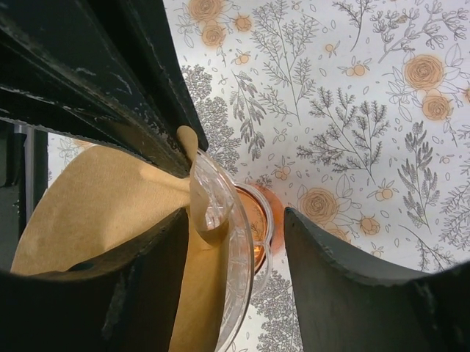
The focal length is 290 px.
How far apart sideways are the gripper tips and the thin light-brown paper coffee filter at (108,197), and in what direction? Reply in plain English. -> Something like 5.9 centimetres to the left.
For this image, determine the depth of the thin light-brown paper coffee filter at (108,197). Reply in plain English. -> That's 13.4 centimetres.
